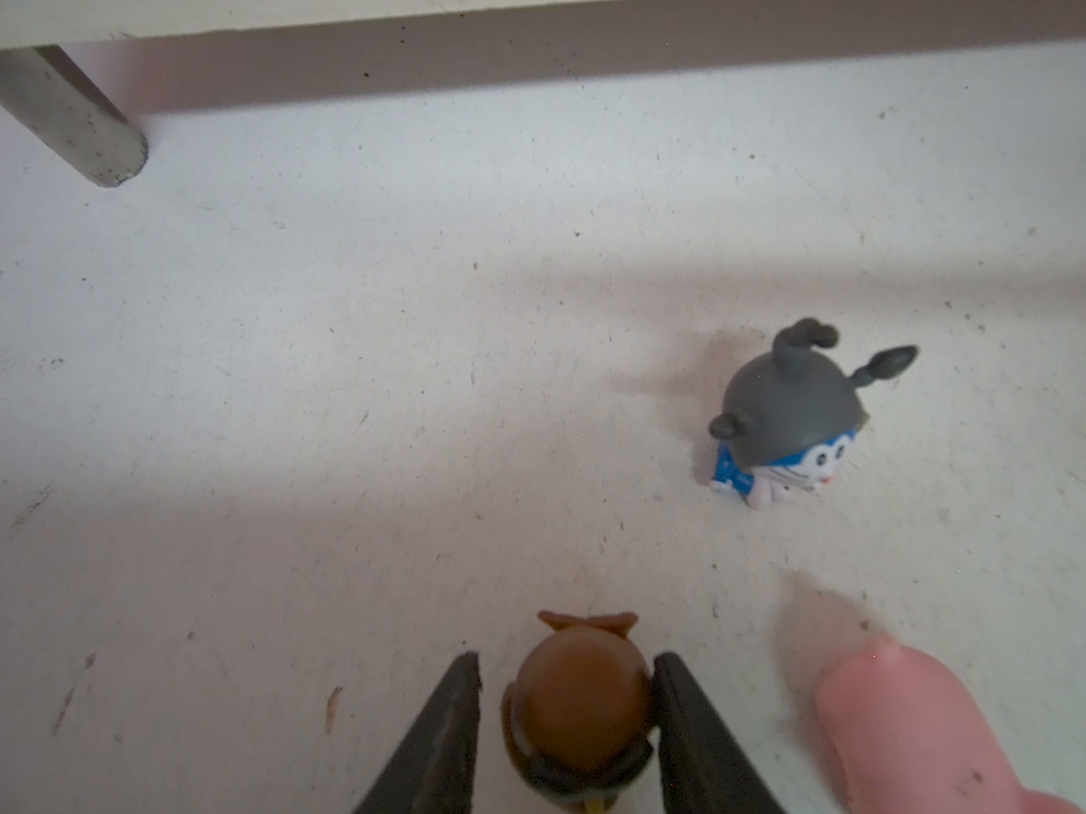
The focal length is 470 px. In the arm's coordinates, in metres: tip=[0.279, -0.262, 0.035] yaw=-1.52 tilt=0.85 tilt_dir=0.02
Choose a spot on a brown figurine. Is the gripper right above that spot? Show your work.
Brown figurine: pixel (577, 707)
Going straight down, the gripper lands at: (564, 681)
Error right in the picture ≈ 0.002 m
Error up in the picture ≈ -0.002 m
Picture right, in the arm's axes = (cos(yaw), sin(yaw)) = (cos(-1.52), sin(-1.52)) = (0.051, -0.999)
Picture up, in the arm's axes = (-sin(yaw), cos(yaw)) = (0.999, 0.051)
Move = error right × picture right + error up × picture up = 0.002 × (0.051, -0.999) + (-0.002) × (0.999, 0.051) = (-0.002, -0.002) m
New position = tip + move = (0.279, -0.262) + (-0.002, -0.002) = (0.277, -0.264) m
Length of the move = √((-0.002)² + (-0.002)²) = 0.003 m
Lined up (within 0.02 m)? 0.003 < 0.02, so yes
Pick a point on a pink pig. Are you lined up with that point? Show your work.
Pink pig: pixel (909, 739)
Going straight down, the gripper lands at: (564, 681)
Error right in the picture ≈ 0.068 m
Error up in the picture ≈ -0.010 m
Picture right, in the arm's axes = (cos(yaw), sin(yaw)) = (cos(-1.52), sin(-1.52)) = (0.051, -0.999)
Picture up, in the arm's axes = (-sin(yaw), cos(yaw)) = (0.999, 0.051)
Move = error right × picture right + error up × picture up = 0.068 × (0.051, -0.999) + (-0.010) × (0.999, 0.051) = (-0.007, -0.068) m
New position = tip + move = (0.279, -0.262) + (-0.007, -0.068) = (0.272, -0.330) m
Length of the move = √((-0.007)² + (-0.068)²) = 0.068 m
Lined up (within 0.02 m)? 0.068 ≥ 0.02, so no
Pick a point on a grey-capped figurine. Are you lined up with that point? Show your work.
Grey-capped figurine: pixel (788, 416)
Going straight down, the gripper lands at: (564, 681)
Error right in the picture ≈ 0.046 m
Error up in the picture ≈ 0.047 m
Picture right, in the arm's axes = (cos(yaw), sin(yaw)) = (cos(-1.52), sin(-1.52)) = (0.051, -0.999)
Picture up, in the arm's axes = (-sin(yaw), cos(yaw)) = (0.999, 0.051)
Move = error right × picture right + error up × picture up = 0.046 × (0.051, -0.999) + 0.047 × (0.999, 0.051) = (0.049, -0.044) m
New position = tip + move = (0.279, -0.262) + (0.049, -0.044) = (0.328, -0.306) m
Length of the move = √(0.049² + (-0.044)²) = 0.066 m
Lined up (within 0.02 m)? 0.066 ≥ 0.02, so no
